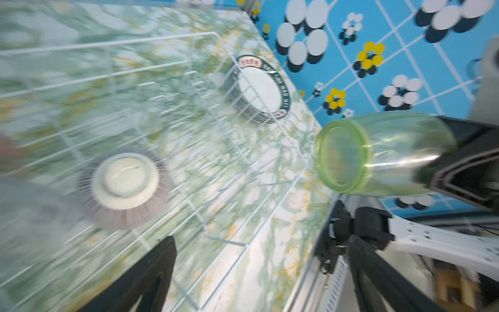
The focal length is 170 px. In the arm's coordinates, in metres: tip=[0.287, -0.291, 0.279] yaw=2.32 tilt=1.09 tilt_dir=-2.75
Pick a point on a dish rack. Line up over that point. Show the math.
Dish rack: pixel (143, 95)
Spot straight below the gripper: (168, 250)
Offset right in the image: about -0.107 m
Offset up in the image: about 0.249 m
Image right, in the arm's axes = (cos(yaw), sin(yaw)) = (cos(2.32), sin(2.32)) = (-0.681, 0.732)
Image up, in the arm's axes = (-sin(yaw), cos(yaw)) = (-0.732, -0.681)
Move = offset right * image right + offset up * image up = -0.107 * (-0.681, 0.732) + 0.249 * (-0.732, -0.681) = (-0.109, -0.248) m
Target = tip + move = (0.287, -0.291) + (-0.109, -0.248) = (0.178, -0.539) m
Distance to move = sqrt((-0.109)^2 + (-0.248)^2) = 0.271 m
Lined up already (within 0.02 m)? 0.271 >= 0.02, so no
